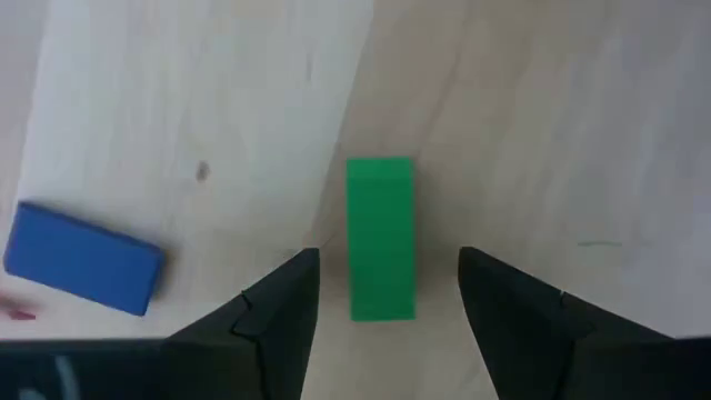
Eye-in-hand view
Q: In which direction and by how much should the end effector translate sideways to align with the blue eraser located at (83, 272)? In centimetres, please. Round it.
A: For the blue eraser located at (83, 272): 10 cm to the left.
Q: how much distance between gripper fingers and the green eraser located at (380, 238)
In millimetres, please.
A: Distance is 9 mm.
